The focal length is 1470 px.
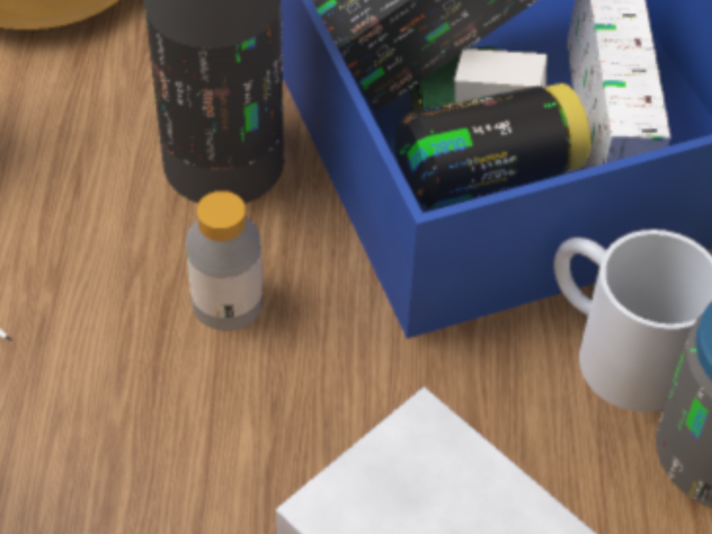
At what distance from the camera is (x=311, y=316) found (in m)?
0.987

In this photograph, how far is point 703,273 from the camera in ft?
3.016

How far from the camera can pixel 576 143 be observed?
98.2cm

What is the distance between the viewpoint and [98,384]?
95.0 centimetres

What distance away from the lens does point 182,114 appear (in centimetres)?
97.7

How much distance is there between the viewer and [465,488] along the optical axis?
2.848 ft

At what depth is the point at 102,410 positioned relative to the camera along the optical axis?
939 mm

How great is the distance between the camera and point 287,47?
1082 millimetres

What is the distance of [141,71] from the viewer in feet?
3.695
